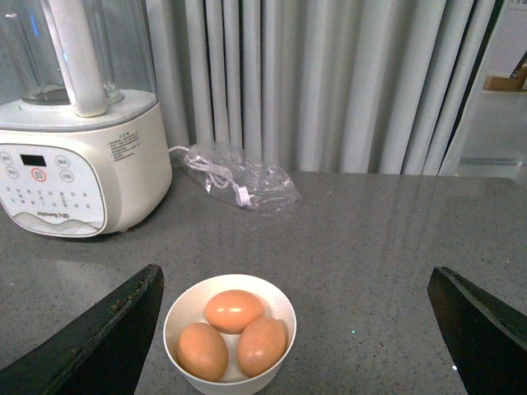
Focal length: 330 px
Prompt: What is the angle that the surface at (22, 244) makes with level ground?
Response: 0 deg

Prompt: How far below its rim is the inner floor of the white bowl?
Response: 0.038 m

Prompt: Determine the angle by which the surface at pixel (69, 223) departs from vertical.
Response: 1 deg

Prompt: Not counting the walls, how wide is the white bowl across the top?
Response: 0.112 m

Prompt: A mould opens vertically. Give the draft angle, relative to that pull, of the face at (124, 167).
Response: 2 deg

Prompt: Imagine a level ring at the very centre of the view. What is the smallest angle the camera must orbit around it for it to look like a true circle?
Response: 61 deg

